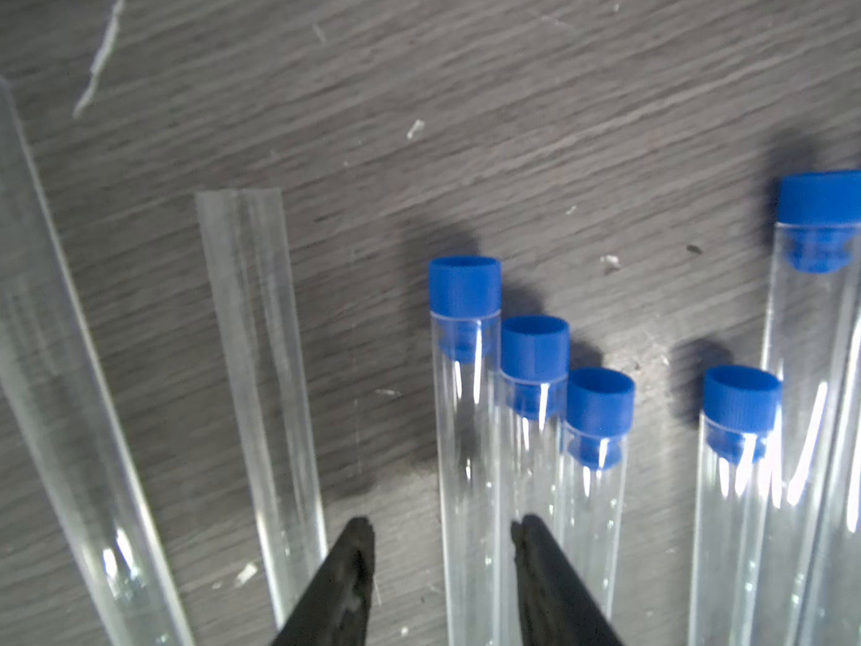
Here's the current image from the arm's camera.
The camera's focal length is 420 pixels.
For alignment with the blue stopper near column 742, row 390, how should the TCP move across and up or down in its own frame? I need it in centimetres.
7.2 cm right, then 2.8 cm up
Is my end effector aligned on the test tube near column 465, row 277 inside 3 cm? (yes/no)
no
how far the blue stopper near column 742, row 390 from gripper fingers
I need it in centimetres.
8.0 cm
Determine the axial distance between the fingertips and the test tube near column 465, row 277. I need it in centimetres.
1.4 cm
